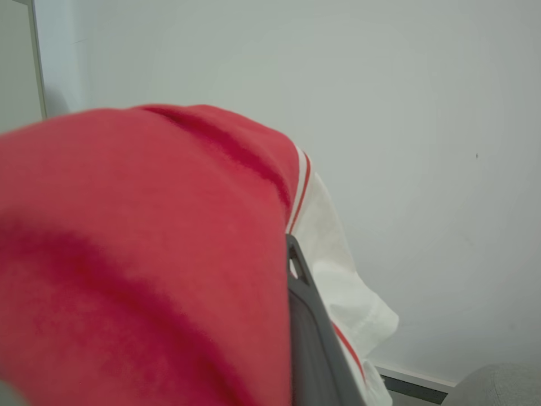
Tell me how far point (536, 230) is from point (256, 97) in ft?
2.075

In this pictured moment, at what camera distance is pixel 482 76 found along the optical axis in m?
0.472

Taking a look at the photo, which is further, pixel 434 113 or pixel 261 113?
pixel 261 113

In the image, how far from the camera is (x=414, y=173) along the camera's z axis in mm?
549

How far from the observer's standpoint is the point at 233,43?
0.639 m

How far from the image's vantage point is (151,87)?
29.80 inches

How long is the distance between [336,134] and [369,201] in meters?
0.161

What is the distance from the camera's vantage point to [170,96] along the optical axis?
739 mm

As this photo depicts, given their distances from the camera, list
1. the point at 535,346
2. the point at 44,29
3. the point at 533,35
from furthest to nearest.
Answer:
the point at 44,29 > the point at 535,346 > the point at 533,35

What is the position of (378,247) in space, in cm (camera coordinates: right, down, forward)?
(24.3, 10.0, 61.0)

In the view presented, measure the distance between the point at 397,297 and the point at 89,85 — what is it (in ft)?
3.435

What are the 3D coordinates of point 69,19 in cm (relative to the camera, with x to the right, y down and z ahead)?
(-59.2, -53.9, 81.3)

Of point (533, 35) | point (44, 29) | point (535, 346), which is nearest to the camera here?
point (533, 35)

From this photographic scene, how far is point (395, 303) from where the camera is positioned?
0.620 m

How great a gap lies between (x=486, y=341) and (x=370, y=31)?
0.694m

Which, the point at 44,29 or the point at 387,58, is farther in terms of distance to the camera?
the point at 44,29

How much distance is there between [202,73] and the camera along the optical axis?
0.688 metres

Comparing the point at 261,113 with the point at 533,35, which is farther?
the point at 261,113

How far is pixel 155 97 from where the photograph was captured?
756 millimetres

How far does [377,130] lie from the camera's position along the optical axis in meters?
0.560

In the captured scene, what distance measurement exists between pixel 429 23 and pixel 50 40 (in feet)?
3.427

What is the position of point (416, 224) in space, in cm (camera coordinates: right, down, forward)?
(30.6, 4.5, 56.8)

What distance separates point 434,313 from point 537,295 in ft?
0.647
